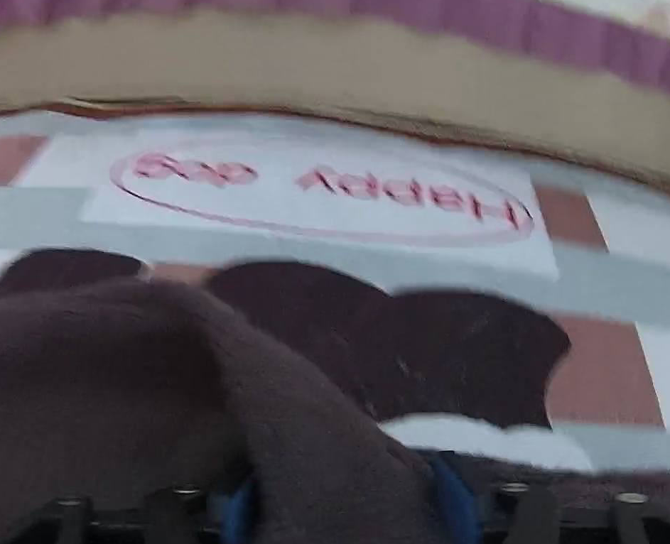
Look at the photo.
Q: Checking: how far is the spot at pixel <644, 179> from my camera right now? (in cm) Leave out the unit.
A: 39.3
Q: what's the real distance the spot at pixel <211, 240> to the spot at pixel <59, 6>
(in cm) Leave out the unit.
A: 24.4
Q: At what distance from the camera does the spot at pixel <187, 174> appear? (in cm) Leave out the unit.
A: 33.0
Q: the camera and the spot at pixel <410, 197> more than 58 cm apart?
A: no
